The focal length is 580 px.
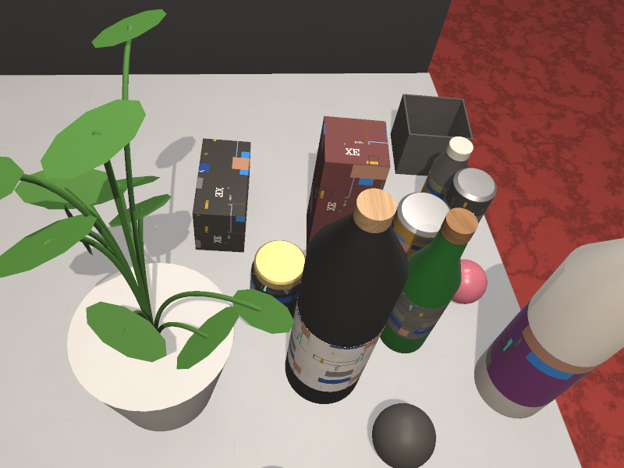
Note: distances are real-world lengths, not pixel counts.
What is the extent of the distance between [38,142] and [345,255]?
0.579m

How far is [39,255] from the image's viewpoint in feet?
1.147

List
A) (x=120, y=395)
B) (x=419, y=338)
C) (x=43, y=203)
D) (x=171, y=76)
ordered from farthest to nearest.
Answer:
(x=171, y=76) → (x=419, y=338) → (x=120, y=395) → (x=43, y=203)

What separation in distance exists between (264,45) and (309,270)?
591 millimetres

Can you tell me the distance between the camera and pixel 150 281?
0.568m

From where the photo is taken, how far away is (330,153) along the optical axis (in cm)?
62.2

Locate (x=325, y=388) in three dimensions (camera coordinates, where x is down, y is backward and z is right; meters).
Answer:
(0.163, -0.613, 0.014)

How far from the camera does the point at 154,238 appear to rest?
755 mm

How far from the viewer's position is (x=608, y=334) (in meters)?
0.491

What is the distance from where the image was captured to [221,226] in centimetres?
71.0

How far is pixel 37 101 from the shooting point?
2.854 ft

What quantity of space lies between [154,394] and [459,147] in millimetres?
456

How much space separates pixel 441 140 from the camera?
81.1 cm

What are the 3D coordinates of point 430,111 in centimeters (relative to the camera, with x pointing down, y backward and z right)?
(-18.4, -87.6, 17.8)

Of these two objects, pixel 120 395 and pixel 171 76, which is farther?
pixel 171 76

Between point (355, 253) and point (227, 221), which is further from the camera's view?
point (227, 221)

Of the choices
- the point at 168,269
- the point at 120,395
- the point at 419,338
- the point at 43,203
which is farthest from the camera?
the point at 419,338

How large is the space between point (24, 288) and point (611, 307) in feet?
2.060

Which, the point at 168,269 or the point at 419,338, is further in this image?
the point at 419,338

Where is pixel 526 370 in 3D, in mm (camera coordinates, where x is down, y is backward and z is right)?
(139, -590, 218)

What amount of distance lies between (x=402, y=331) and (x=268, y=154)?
1.139ft

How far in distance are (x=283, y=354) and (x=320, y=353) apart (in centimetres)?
14.2

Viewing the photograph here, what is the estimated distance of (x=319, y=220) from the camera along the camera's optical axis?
2.296 feet
